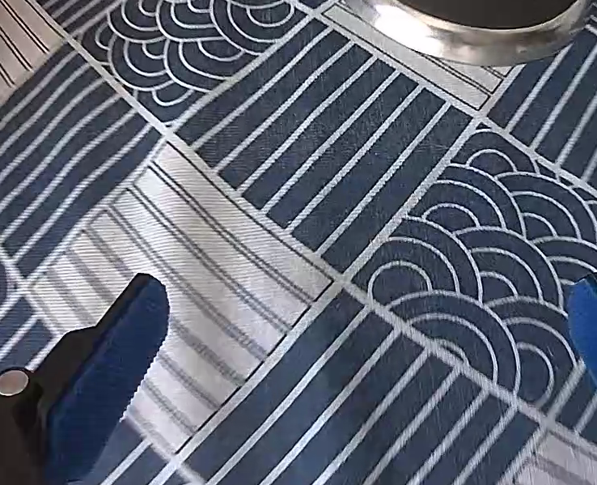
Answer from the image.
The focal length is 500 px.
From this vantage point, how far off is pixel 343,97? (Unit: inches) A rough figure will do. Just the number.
6
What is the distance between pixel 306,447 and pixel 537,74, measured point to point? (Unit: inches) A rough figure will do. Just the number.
6
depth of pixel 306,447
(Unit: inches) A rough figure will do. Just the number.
5
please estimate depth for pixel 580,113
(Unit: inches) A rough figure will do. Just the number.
6
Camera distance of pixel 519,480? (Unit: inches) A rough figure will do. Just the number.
5
